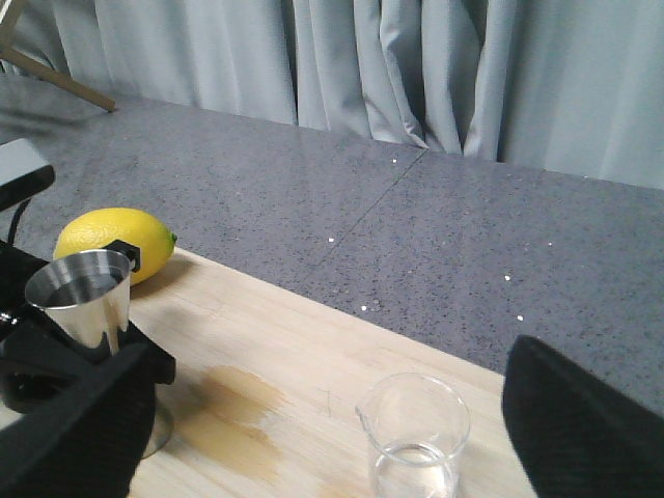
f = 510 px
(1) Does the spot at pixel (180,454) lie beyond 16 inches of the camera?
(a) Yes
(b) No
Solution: b
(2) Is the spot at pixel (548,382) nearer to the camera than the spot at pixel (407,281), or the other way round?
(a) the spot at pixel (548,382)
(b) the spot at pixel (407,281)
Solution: a
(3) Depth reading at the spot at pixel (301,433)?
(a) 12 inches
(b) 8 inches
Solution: a
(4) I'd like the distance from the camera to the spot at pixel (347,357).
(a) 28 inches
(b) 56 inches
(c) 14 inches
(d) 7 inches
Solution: c
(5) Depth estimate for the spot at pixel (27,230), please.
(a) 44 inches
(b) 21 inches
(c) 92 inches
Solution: b
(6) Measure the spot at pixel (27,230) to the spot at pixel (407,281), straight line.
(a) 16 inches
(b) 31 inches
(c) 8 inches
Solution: a
